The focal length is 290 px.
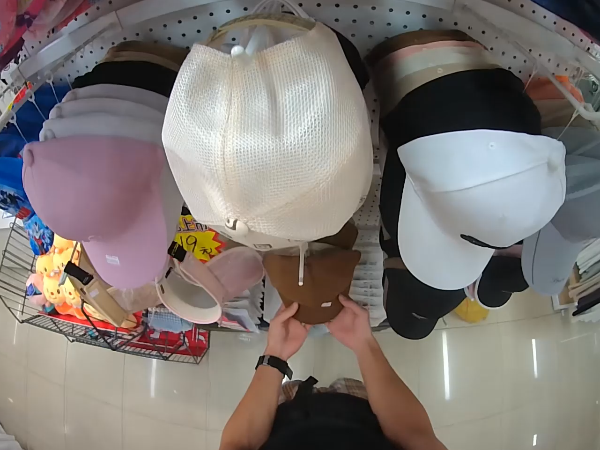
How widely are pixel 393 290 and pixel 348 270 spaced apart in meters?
0.128

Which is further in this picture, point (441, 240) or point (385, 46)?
point (385, 46)

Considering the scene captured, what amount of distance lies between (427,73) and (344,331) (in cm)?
54.2

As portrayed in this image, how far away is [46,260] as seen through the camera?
2.665 ft

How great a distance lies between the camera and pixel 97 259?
12.82 inches

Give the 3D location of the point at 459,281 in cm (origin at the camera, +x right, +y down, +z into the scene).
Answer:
(19.4, 6.5, 30.6)

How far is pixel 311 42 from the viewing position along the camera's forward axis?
0.144 metres

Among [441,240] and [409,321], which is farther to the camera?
[409,321]

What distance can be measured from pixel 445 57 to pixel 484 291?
0.557 metres

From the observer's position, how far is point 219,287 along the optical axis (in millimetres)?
545

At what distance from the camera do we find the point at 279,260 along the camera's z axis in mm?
522

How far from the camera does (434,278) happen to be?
31.4cm

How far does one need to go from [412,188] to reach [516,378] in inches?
88.78

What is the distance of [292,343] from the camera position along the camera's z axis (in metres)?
0.606

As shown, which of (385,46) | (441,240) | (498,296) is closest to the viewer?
(441,240)

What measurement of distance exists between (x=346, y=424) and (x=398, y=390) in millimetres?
120

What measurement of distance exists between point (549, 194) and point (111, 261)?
477 mm

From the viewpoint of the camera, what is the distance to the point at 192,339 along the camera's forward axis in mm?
1448

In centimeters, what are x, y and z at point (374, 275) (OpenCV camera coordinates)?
(22.1, 14.8, 82.7)

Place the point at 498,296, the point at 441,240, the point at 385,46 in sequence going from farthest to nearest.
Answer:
the point at 498,296
the point at 385,46
the point at 441,240

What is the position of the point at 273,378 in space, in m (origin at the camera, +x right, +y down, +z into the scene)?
(-0.053, 0.305, 0.514)

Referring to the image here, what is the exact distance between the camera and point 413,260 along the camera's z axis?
1.064 feet
